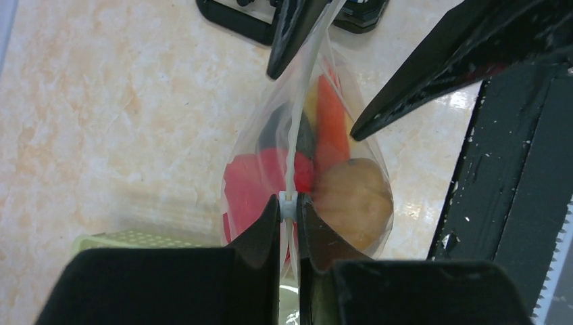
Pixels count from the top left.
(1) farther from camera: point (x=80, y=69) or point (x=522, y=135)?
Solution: point (x=80, y=69)
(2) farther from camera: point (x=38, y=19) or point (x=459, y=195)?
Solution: point (x=38, y=19)
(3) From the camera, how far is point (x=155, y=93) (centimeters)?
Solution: around 42.2 cm
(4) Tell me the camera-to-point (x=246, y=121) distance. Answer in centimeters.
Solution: around 39.3 cm
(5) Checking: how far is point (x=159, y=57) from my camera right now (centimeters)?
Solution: around 42.1 cm
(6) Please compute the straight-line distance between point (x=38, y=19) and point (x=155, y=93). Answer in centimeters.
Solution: around 25.0 cm
